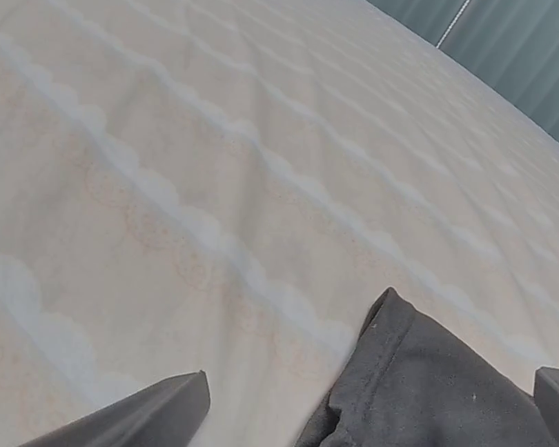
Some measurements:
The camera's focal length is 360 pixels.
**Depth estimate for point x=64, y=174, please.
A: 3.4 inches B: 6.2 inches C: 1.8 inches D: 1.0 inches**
B

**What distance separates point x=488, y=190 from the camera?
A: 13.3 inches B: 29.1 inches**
A

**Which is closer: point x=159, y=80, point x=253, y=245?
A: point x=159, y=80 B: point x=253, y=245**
B

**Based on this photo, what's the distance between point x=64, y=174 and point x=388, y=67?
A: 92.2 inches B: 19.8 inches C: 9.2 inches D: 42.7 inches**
B

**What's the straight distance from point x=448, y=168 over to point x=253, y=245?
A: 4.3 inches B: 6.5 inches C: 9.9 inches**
C

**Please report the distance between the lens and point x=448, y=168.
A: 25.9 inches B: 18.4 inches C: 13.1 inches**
C

